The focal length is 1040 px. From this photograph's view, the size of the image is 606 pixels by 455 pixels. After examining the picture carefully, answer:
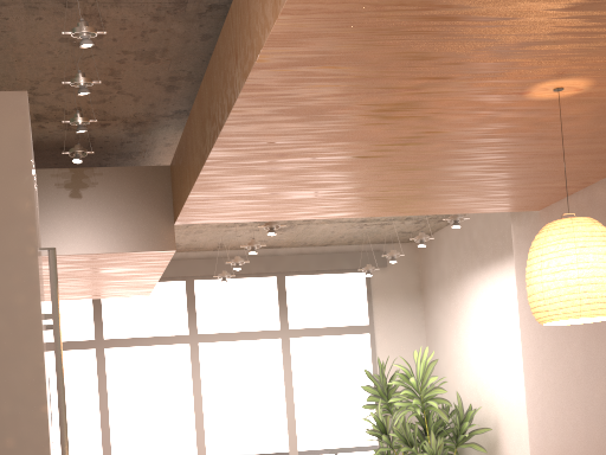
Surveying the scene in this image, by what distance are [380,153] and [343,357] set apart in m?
6.23

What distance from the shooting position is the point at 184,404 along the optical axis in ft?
36.5

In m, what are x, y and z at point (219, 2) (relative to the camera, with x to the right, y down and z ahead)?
(-0.40, -1.04, 5.12)

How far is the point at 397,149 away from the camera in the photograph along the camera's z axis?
5.63 meters

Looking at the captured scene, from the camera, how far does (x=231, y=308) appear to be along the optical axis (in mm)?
11455

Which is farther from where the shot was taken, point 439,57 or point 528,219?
point 528,219

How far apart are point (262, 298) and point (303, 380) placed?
1024 millimetres

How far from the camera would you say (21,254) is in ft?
8.54

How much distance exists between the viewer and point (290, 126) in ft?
16.5

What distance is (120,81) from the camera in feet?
19.8

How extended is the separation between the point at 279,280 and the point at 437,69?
7.34m

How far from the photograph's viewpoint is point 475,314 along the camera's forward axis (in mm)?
10538

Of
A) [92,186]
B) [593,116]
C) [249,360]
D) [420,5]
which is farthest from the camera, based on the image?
[249,360]

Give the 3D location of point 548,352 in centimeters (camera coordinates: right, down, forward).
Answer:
(173, 88, 745)

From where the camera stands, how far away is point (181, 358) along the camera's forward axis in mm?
11220

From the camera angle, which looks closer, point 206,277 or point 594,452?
point 594,452

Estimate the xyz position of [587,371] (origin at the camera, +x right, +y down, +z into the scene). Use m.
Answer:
(1.86, 0.94, 6.92)

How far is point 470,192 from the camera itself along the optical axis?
6.82 metres

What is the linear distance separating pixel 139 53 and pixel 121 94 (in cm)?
64

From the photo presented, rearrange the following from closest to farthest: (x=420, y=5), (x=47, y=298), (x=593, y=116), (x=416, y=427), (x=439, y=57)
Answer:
(x=420, y=5) → (x=439, y=57) → (x=593, y=116) → (x=47, y=298) → (x=416, y=427)

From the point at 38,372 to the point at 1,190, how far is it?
47cm

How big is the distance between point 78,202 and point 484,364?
4.95 m

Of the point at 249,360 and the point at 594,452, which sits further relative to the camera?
the point at 249,360
